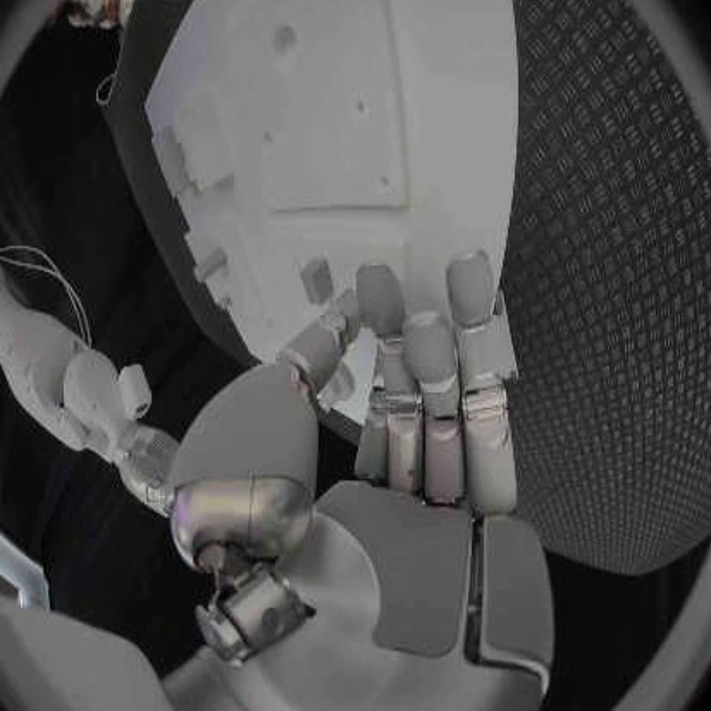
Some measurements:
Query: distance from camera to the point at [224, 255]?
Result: 8.8 in
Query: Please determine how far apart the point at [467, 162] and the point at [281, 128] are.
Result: 4.0 in
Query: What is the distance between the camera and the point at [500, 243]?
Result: 3.6 in
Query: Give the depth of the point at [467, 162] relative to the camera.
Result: 3.1 in
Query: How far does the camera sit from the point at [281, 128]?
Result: 4.2 in
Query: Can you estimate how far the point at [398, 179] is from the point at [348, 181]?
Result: 1.1 in
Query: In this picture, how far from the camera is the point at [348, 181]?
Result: 4.3 in
